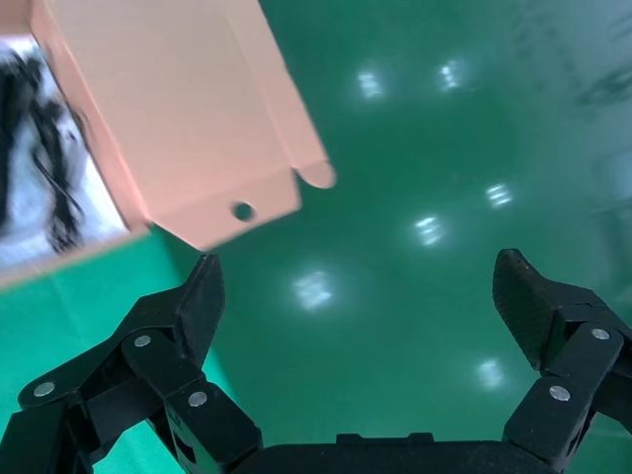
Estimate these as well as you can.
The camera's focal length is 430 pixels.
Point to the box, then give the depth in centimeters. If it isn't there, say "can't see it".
[166, 118], 41.0 centimeters
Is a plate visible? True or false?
false
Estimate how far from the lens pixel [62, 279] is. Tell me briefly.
That's 39.7 centimeters.
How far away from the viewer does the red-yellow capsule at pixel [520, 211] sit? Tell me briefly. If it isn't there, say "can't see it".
can't see it
